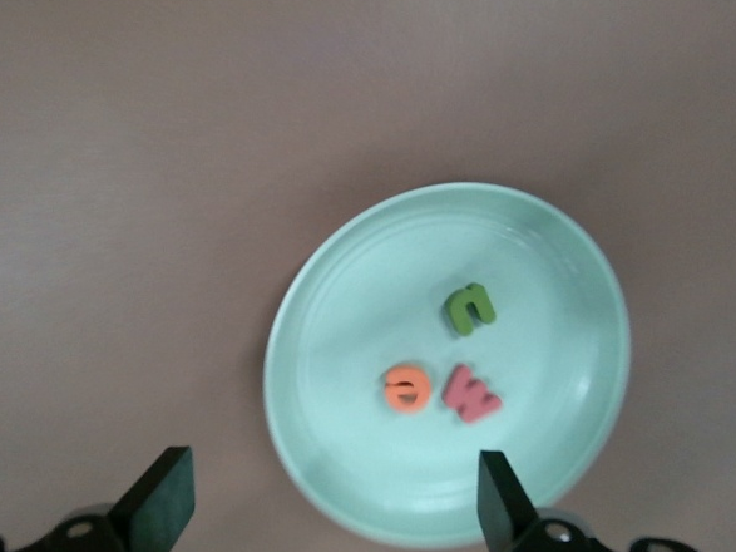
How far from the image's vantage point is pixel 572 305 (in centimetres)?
27.2

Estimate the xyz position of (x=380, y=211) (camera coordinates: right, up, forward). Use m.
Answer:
(0.006, 0.031, 0.234)

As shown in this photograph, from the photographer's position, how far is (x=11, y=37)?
0.218m

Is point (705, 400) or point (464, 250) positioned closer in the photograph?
point (464, 250)

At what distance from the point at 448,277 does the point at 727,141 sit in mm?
191

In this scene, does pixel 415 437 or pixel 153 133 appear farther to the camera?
pixel 415 437

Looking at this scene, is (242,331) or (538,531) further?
(242,331)

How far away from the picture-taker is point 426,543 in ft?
0.881

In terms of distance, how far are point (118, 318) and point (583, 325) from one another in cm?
25.0

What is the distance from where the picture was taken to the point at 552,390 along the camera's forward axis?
28.6 centimetres

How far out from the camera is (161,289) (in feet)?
0.805

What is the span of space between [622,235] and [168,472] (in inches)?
10.54

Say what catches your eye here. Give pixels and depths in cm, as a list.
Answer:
- green plate [342,295]: 25.4 cm

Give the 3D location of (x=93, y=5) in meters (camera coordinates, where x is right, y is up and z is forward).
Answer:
(-0.124, 0.123, 0.221)

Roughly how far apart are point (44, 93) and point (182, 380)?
0.496 ft

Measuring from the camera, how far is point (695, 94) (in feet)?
0.914

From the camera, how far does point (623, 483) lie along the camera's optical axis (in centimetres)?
31.4

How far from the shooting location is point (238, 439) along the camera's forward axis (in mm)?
265
